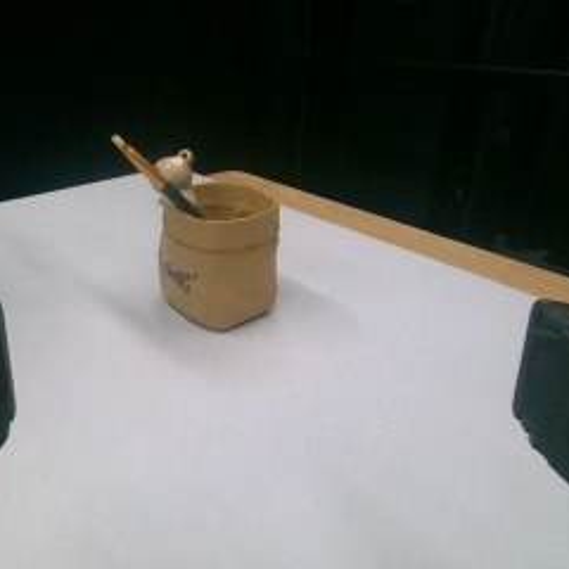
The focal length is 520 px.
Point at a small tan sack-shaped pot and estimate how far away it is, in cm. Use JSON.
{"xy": [216, 250], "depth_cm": 30.8}
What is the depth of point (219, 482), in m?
0.226
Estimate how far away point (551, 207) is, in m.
1.798
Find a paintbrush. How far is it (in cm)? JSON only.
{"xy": [162, 183], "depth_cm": 31.8}
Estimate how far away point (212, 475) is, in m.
0.230
